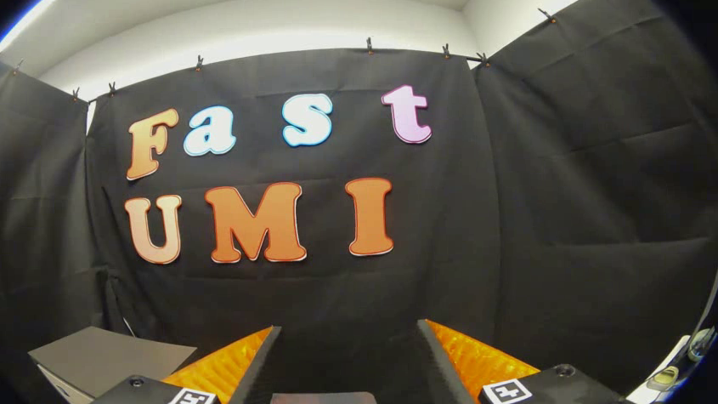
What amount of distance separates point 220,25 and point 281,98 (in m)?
0.782

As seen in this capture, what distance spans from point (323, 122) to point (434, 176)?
51.0cm

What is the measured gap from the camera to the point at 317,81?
1058 mm

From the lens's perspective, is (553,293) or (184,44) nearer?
(553,293)

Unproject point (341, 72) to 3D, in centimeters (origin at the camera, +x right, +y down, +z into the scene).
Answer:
(-7.2, -65.2, 107.7)

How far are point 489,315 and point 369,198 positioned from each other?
794 millimetres

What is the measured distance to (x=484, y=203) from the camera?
1056 mm

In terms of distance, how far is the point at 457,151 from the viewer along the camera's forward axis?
1.086 meters

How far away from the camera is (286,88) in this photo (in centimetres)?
103.6

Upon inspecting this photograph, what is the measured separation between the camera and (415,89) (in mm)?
1109

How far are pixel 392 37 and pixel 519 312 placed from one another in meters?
1.645

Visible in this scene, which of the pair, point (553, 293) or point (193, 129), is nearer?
point (553, 293)

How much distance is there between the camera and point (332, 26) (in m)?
1.170

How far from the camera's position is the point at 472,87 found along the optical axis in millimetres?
1105

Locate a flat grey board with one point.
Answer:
(105, 358)

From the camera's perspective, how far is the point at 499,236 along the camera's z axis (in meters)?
1.045

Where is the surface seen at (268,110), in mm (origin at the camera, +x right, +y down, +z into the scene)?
(-361, -432, 1014)
